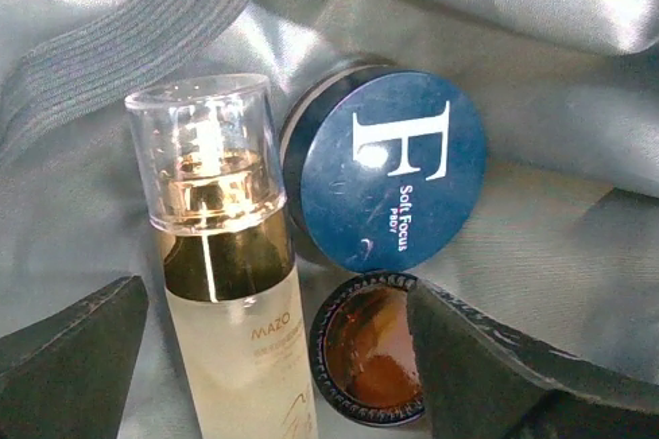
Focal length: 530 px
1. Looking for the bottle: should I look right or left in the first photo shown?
Left.
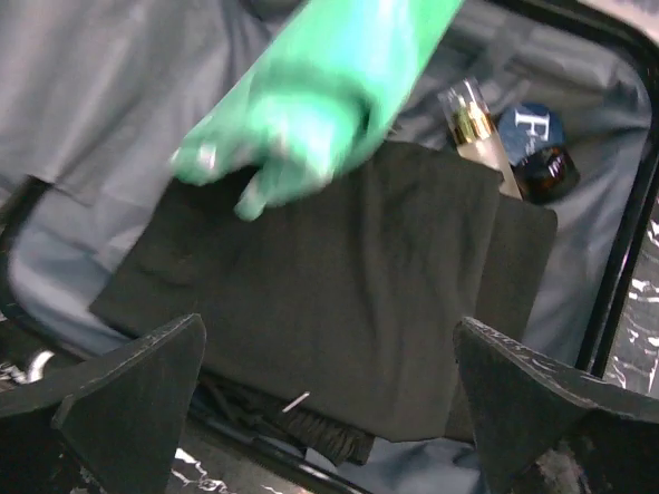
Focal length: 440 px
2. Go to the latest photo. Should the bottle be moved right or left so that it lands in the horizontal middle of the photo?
Left.
